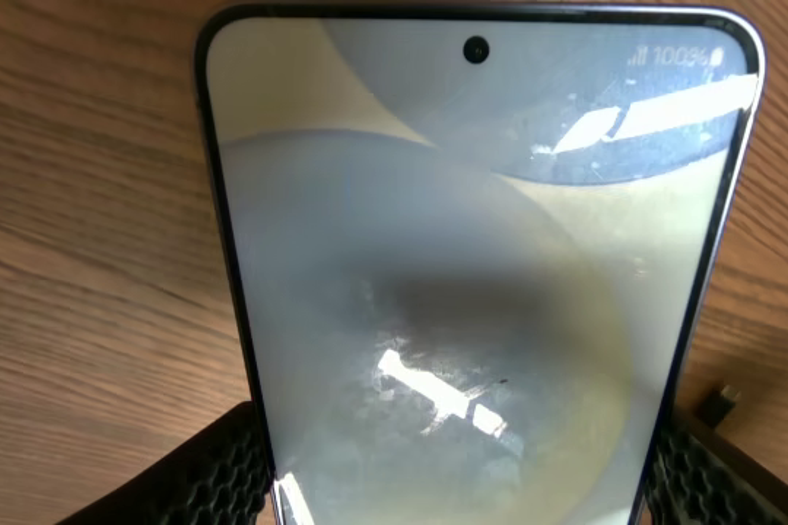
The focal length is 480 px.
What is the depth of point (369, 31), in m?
0.061
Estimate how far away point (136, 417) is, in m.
0.194
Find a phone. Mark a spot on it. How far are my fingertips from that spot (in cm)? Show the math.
Where the fingertips would meet: at (440, 431), depth ~ 9.5 cm
Phone: at (474, 158), depth ~ 6.8 cm
Forward = object depth - fingertip depth = 6.8 - 9.5 = -2.7 cm
Right of the fingertips ~ 0.5 cm
Down from the fingertips ~ -4.9 cm
Distance = sqrt(forward**2 + right**2 + down**2) = sqrt((-2.7)**2 + 0.5**2 + (-4.9)**2) = 5.6 cm
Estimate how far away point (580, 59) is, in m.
0.062
